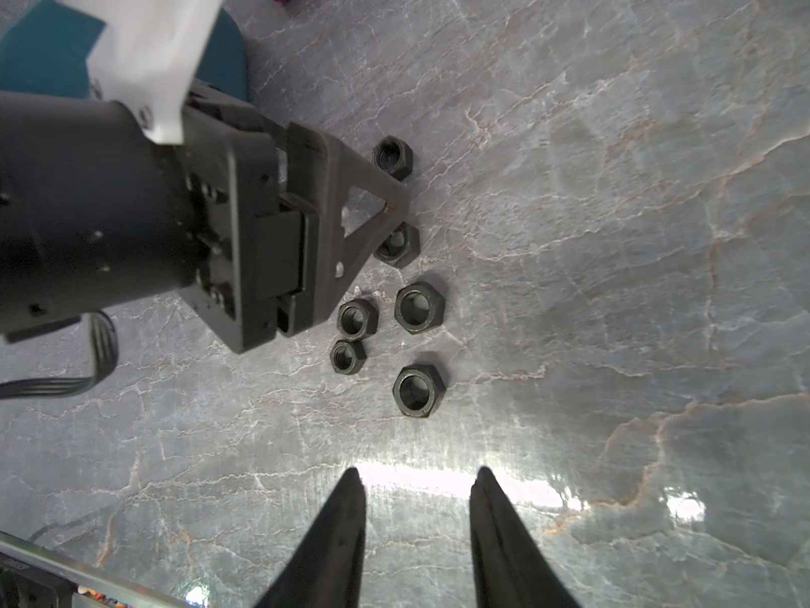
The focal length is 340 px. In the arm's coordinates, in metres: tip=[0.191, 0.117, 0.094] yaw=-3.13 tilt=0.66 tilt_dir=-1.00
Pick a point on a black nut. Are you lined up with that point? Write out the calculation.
Black nut: at (419, 387)
Spot straight below the gripper: (476, 419)
Gap right in the picture ≈ -0.030 m
Gap up in the picture ≈ 0.013 m
Picture right, in the arm's axes = (cos(yaw), sin(yaw)) = (cos(-3.13), sin(-3.13)) = (-1.000, -0.012)
Picture up, in the arm's axes = (-sin(yaw), cos(yaw)) = (0.012, -1.000)
Move = gap right × picture right + gap up × picture up = -0.030 × (-1.000, -0.012) + 0.013 × (0.012, -1.000) = (0.030, -0.013) m
New position = tip + move = (0.191, 0.117) + (0.030, -0.013) = (0.221, 0.104) m
Length of the move = √(0.030² + (-0.013)²) = 0.033 m
Lined up (within 0.02 m)? 0.033 ≥ 0.02, so no
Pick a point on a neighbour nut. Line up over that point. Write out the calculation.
Neighbour nut: at (399, 250)
Spot straight below the gripper: (476, 419)
Gap right in the picture ≈ -0.039 m
Gap up in the picture ≈ 0.081 m
Picture right, in the arm's axes = (cos(yaw), sin(yaw)) = (cos(-3.13), sin(-3.13)) = (-1.000, -0.012)
Picture up, in the arm's axes = (-sin(yaw), cos(yaw)) = (0.012, -1.000)
Move = gap right × picture right + gap up × picture up = -0.039 × (-1.000, -0.012) + 0.081 × (0.012, -1.000) = (0.040, -0.081) m
New position = tip + move = (0.191, 0.117) + (0.040, -0.081) = (0.231, 0.036) m
Length of the move = √(0.040² + (-0.081)²) = 0.090 m
Lined up already (within 0.02 m)? 0.090 ≥ 0.02, so no
